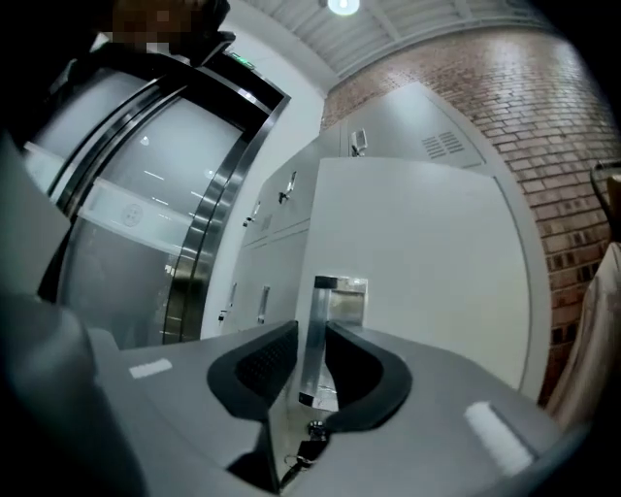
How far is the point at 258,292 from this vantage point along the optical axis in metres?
0.428

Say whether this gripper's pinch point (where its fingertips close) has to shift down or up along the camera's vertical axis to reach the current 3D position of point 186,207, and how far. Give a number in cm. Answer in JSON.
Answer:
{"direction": "up", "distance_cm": 29.8}

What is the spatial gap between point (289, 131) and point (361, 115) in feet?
3.493

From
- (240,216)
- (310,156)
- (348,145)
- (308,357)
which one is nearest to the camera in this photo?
(308,357)

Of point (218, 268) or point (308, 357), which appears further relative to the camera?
point (218, 268)

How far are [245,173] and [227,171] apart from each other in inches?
7.90

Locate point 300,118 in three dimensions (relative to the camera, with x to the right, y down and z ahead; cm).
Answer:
(-12.4, -141.5, 129.8)

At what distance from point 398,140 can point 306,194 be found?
28.1 cm

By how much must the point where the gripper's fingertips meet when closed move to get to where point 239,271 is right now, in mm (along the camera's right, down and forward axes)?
(-314, 50, 501)

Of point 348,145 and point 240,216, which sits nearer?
point 348,145

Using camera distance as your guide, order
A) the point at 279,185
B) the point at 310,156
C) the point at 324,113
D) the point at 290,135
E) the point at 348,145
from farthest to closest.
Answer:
1. the point at 324,113
2. the point at 290,135
3. the point at 279,185
4. the point at 310,156
5. the point at 348,145

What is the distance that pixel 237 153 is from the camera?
3.073ft

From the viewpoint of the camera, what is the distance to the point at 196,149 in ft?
2.459

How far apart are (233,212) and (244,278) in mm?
398

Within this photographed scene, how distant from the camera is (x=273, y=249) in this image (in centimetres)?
44.5

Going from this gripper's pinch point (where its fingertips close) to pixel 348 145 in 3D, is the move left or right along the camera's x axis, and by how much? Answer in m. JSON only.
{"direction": "right", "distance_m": 0.114}

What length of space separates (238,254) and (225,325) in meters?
0.336

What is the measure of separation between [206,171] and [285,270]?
0.968 metres

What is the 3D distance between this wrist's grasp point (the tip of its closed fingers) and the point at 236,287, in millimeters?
574

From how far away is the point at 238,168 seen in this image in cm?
76.7

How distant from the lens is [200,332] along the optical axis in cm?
52.6

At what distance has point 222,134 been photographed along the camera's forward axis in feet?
2.912

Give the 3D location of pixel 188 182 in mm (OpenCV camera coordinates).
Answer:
(-774, -411, 719)

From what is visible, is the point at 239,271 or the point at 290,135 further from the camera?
the point at 290,135

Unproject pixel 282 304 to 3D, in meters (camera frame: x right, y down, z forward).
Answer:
(-0.069, 0.134, 0.333)

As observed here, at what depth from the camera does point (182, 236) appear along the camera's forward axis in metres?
0.680

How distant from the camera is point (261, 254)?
19.33 inches
